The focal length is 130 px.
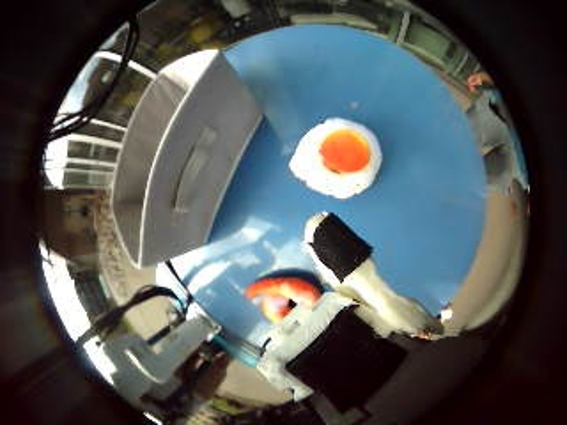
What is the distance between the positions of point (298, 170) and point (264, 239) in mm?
139

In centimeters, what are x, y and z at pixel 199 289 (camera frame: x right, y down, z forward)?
(-22.8, 22.3, 30.0)

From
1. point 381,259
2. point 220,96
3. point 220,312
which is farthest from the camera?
point 220,312

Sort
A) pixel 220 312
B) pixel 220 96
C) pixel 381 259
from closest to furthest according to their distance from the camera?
pixel 220 96 < pixel 381 259 < pixel 220 312

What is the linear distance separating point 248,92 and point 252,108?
0.03m

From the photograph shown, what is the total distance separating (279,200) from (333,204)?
0.307 feet

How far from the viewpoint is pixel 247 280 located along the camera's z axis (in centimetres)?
26.1

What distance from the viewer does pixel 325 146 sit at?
0.15 meters

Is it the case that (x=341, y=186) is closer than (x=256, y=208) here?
Yes

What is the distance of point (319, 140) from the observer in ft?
0.49

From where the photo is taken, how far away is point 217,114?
0.14 metres

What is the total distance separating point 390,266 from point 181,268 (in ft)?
1.67

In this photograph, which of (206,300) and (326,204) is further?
(206,300)

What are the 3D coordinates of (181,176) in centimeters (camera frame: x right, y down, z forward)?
(-13.1, -4.2, 14.8)

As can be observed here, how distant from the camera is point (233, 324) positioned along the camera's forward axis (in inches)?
11.09

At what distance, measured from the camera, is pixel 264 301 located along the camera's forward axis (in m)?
0.22

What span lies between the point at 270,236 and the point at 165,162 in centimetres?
19.6

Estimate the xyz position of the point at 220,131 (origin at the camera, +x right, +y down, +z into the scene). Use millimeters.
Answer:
(-89, -111, 168)

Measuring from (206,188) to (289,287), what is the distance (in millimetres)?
215

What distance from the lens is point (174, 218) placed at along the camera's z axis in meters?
0.17

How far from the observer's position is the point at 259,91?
238 millimetres

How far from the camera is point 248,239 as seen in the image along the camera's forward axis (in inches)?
10.00

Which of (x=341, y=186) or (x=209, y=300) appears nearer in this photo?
(x=341, y=186)
